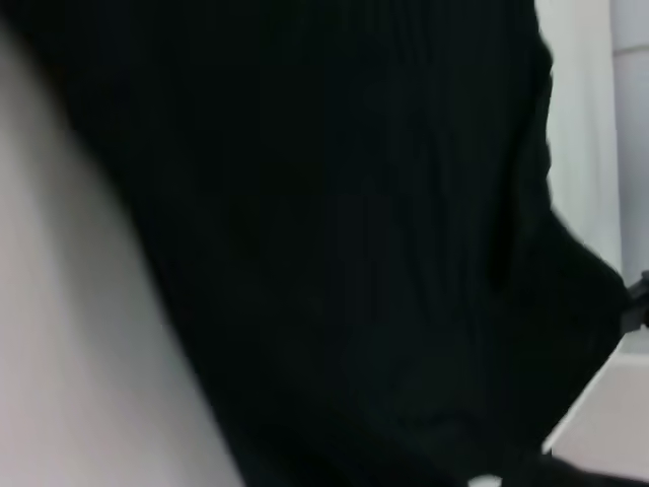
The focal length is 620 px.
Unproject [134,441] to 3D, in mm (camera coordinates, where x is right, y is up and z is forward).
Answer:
(-56, -60, 191)

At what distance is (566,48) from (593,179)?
0.165m

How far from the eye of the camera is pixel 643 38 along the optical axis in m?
0.835

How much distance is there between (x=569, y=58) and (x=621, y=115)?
266 mm

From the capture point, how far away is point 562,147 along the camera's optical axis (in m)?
0.620

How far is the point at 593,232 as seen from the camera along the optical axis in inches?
28.49

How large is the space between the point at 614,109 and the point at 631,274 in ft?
0.765

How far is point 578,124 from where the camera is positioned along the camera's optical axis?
0.676 m

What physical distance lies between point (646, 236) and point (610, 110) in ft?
0.630

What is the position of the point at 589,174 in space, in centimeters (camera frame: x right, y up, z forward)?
(30.9, 8.4, 70.9)

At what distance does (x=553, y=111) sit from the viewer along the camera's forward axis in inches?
23.40

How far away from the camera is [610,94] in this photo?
32.67 inches

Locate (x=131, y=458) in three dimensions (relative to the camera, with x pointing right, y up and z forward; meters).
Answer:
(-0.057, -0.064, 0.190)

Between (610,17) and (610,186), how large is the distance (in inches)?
9.29

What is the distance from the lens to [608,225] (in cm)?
79.0

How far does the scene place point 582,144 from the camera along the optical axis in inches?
26.94

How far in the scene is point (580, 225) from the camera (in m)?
0.674
